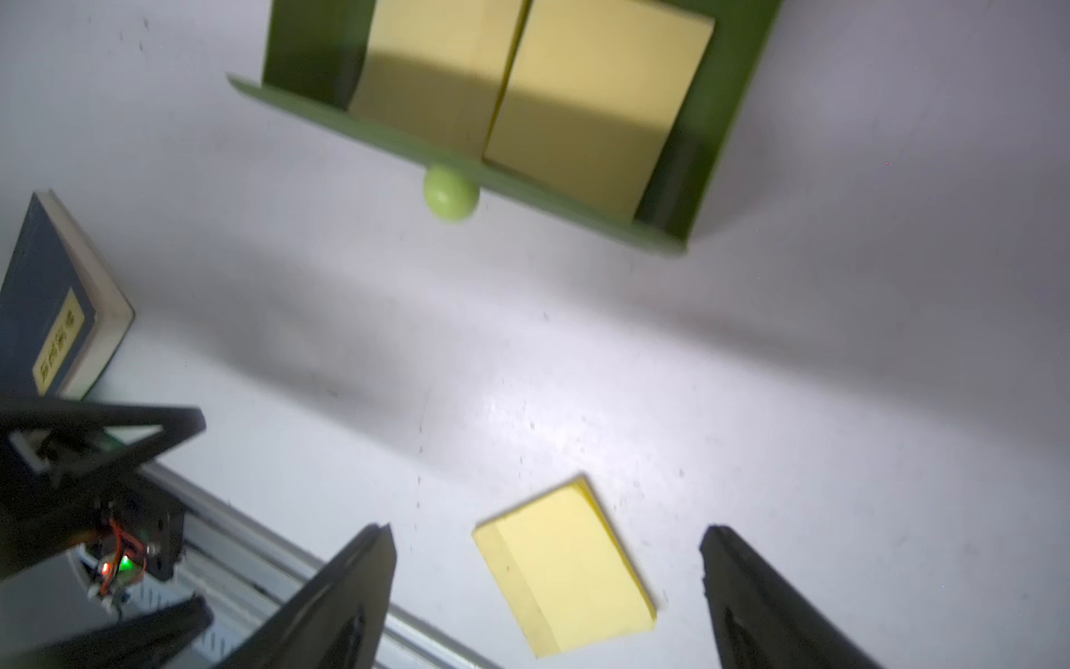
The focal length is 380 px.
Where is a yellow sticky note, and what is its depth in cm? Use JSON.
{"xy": [577, 597], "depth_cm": 20.7}
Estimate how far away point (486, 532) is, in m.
0.218
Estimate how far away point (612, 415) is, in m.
0.189
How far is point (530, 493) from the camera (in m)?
0.208
